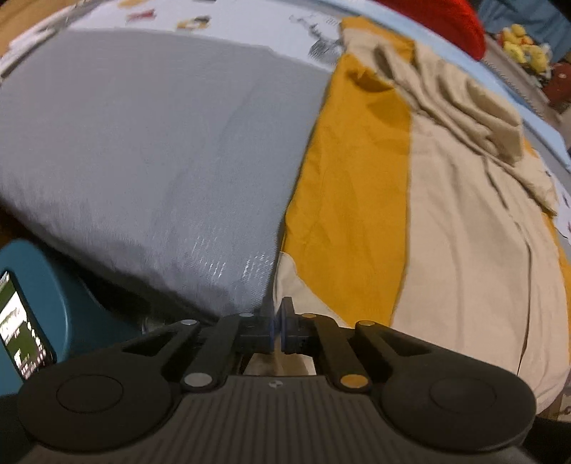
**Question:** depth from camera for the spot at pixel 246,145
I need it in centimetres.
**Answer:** Close to 24.5 centimetres.

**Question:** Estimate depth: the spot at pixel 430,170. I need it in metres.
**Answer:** Estimated at 0.266 metres.

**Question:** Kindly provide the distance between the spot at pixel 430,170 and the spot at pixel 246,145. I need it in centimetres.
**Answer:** Close to 21.0 centimetres.

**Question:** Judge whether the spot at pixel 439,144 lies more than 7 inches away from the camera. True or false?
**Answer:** true

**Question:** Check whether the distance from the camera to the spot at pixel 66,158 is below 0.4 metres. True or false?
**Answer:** true

